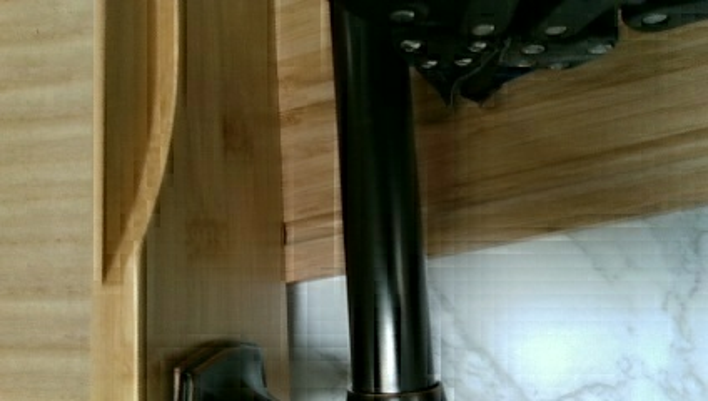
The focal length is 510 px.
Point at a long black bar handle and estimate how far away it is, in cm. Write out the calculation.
Location: (389, 319)
Edge pixels: (342, 202), (418, 199)
Apparent size = √((418 − 342)² + (202 − 199)²) = 76 px
True size ≈ 2.0 cm
Depth = focal length × true size ÷ apparent size = 510 × 2.0 ÷ 76 = 13.4 cm
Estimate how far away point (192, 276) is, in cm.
13.6
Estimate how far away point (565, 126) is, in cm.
19.1
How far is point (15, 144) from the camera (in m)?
0.235
